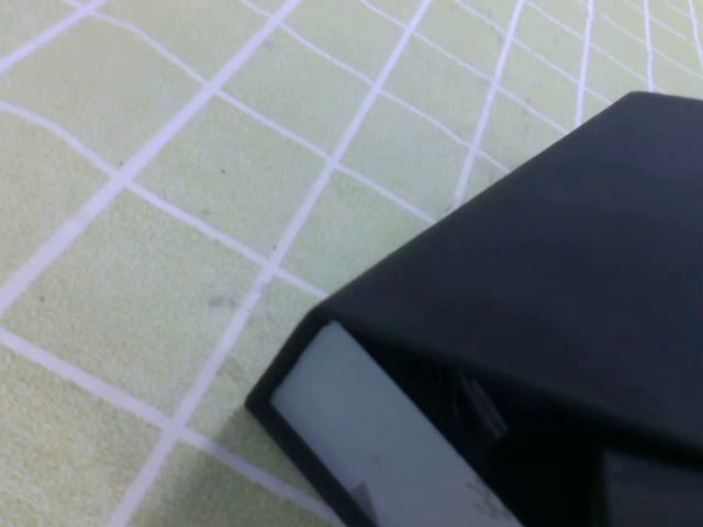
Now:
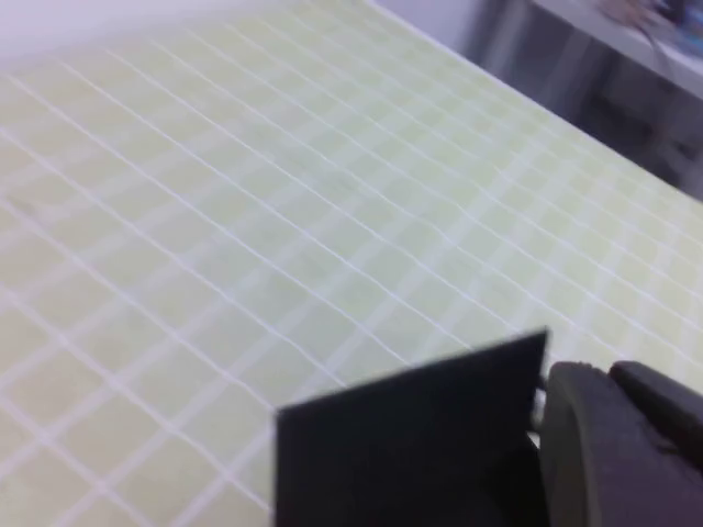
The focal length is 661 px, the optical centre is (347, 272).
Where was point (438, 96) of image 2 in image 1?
out of view
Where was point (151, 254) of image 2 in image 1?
out of view
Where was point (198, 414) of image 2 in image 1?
[52, 87]
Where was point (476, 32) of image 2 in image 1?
out of view
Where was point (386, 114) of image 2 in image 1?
out of view
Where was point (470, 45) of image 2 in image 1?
out of view
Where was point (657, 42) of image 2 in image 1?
out of view
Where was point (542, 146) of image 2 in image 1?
out of view
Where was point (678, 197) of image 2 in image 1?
out of view
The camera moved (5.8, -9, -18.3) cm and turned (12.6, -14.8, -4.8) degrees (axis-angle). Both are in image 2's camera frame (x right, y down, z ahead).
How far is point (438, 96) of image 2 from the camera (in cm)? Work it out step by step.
In image 1: out of view, so can't triangulate
Estimated depth ≈ 73.0 cm
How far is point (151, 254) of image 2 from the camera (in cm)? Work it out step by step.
In image 1: out of view, so can't triangulate
Estimated depth ≈ 44.7 cm
